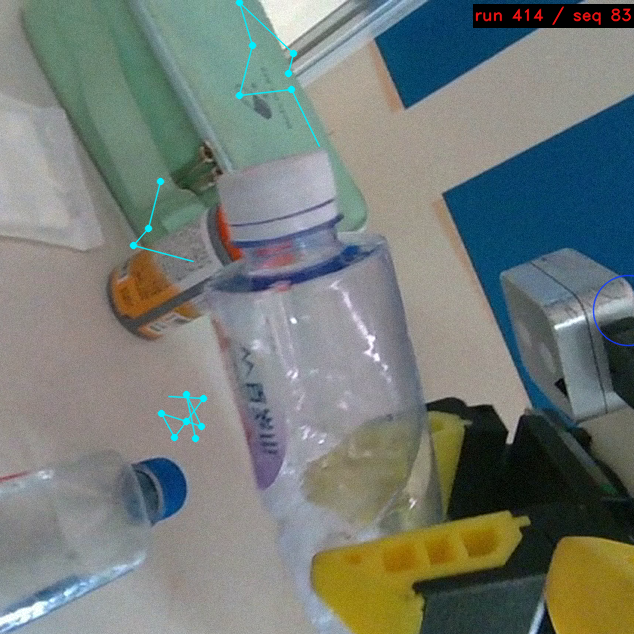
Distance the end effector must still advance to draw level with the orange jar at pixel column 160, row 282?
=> roughly 9.7 inches
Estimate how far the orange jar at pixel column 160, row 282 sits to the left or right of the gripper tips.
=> left: 2.1 inches
